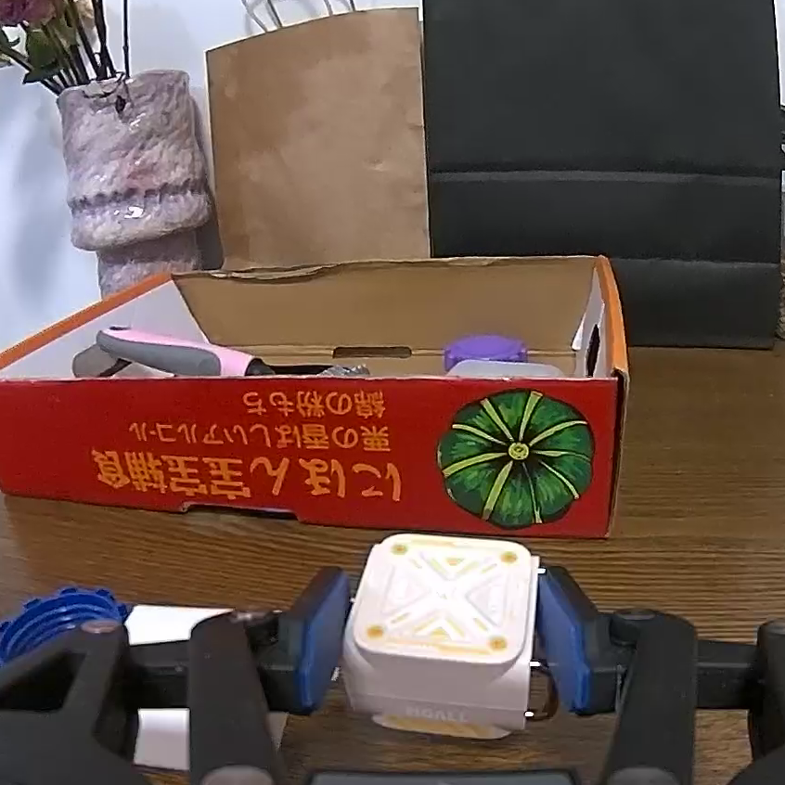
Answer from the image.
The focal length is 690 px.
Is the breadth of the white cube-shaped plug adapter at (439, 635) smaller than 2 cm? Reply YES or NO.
NO
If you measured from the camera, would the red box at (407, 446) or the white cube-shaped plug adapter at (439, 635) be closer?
the white cube-shaped plug adapter
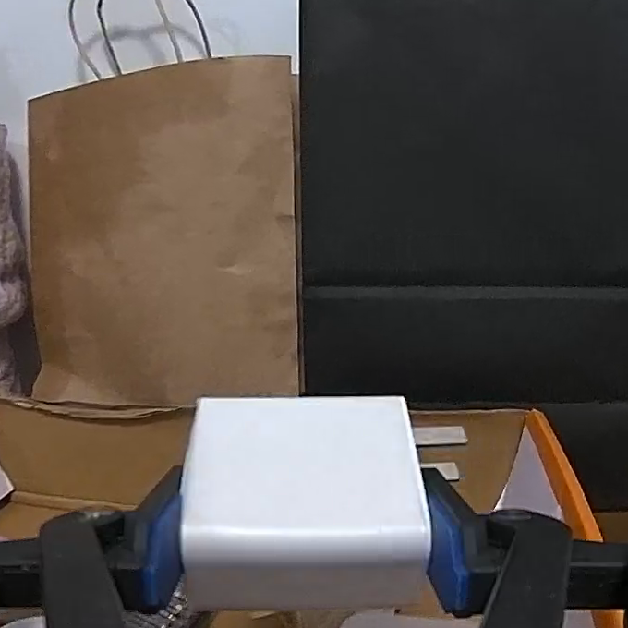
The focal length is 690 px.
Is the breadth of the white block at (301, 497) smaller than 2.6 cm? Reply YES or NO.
NO
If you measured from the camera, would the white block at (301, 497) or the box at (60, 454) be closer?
the white block
